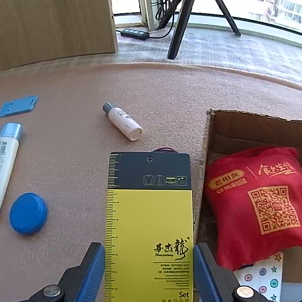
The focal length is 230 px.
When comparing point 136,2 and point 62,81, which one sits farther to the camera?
point 136,2

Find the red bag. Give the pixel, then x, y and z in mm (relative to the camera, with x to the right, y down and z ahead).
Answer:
[260,207], at (80, 38, 147)

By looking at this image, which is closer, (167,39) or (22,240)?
(22,240)

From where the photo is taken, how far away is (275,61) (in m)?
0.375

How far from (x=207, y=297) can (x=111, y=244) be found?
0.201 feet

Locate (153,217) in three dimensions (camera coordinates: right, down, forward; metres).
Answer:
(0.002, 0.037, 0.123)

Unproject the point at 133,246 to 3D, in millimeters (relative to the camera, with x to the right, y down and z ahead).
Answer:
(-9, 52, 116)

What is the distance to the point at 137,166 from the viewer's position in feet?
0.448

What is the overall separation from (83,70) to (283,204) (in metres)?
0.378

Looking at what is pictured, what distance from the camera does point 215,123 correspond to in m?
0.217

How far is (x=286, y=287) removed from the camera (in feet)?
0.484

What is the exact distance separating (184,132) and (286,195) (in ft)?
0.497

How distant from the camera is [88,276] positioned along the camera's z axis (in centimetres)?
8.0

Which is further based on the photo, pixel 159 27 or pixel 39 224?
pixel 159 27

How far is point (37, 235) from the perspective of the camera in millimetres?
217

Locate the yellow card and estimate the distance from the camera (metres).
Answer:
(150, 234), 0.119 metres

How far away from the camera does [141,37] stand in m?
0.440

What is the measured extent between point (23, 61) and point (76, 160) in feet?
1.211

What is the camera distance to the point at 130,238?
11.8 centimetres
